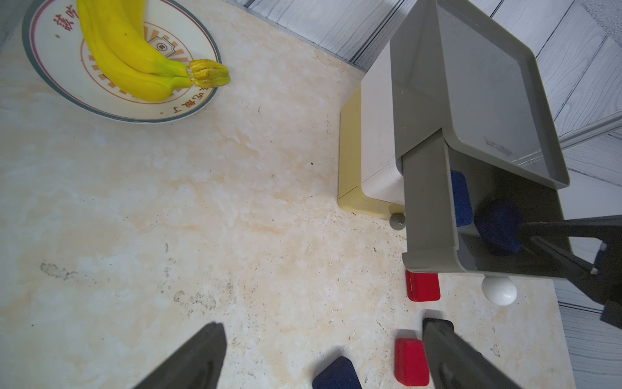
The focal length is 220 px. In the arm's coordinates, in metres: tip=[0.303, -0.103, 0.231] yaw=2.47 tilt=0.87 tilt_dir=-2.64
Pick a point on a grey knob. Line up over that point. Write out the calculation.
Grey knob: at (398, 218)
Spot straight below the gripper: (249, 297)
Error right in the picture ≈ 0.221 m
Error up in the picture ≈ 0.111 m
Picture right, in the arm's axes = (cos(yaw), sin(yaw)) = (cos(2.47), sin(2.47)) = (-0.783, 0.622)
Picture up, in the arm's axes = (-sin(yaw), cos(yaw)) = (-0.622, -0.783)
Move = error right × picture right + error up × picture up = 0.221 × (-0.783, 0.622) + 0.111 × (-0.622, -0.783) = (-0.242, 0.051) m
New position = tip + move = (0.303, -0.103) + (-0.242, 0.051) = (0.061, -0.052) m
Length of the move = √((-0.242)² + 0.051²) = 0.247 m
Lined up to begin with (within 0.02 m)? 0.247 ≥ 0.02, so no
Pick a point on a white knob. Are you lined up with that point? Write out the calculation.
White knob: at (497, 287)
Spot straight below the gripper: (249, 297)
Error right in the picture ≈ 0.211 m
Error up in the picture ≈ 0.014 m
Picture right, in the arm's axes = (cos(yaw), sin(yaw)) = (cos(2.47), sin(2.47)) = (-0.783, 0.622)
Picture up, in the arm's axes = (-sin(yaw), cos(yaw)) = (-0.622, -0.783)
Move = error right × picture right + error up × picture up = 0.211 × (-0.783, 0.622) + 0.014 × (-0.622, -0.783) = (-0.174, 0.120) m
New position = tip + move = (0.303, -0.103) + (-0.174, 0.120) = (0.129, 0.017) m
Length of the move = √((-0.174)² + 0.120²) = 0.211 m
Lined up (within 0.02 m)? 0.211 ≥ 0.02, so no
